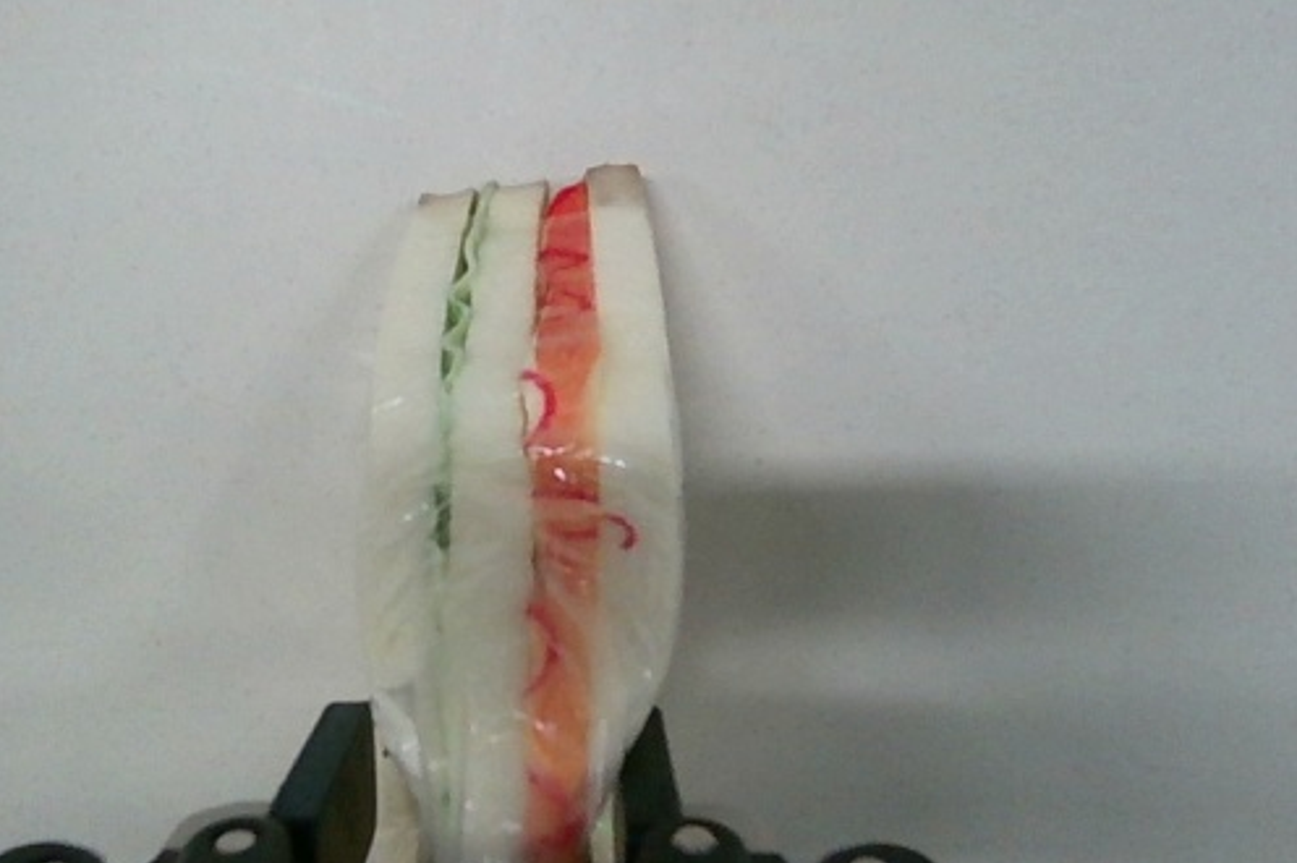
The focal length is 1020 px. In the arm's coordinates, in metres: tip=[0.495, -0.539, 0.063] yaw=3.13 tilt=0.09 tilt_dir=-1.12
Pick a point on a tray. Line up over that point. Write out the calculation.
Tray: at (9, 443)
Going straight down, the gripper lands at: (496, 754)
Error right in the image: about -0.113 m
Error up in the image: about 0.046 m
Image right, in the arm's axes = (cos(yaw), sin(yaw)) = (cos(3.13), sin(3.13)) = (-1.000, 0.012)
Image up, in the arm's axes = (-sin(yaw), cos(yaw)) = (-0.012, -1.000)
Move = error right * image right + error up * image up = -0.113 * (-1.000, 0.012) + 0.046 * (-0.012, -1.000) = (0.112, -0.047) m
Goal = tip + move = (0.495, -0.539) + (0.112, -0.047) = (0.607, -0.586) m
Length of the move = sqrt(0.112^2 + (-0.047)^2) = 0.121 m
Lined up already (within 0.02 m)? 0.121 >= 0.02, so no
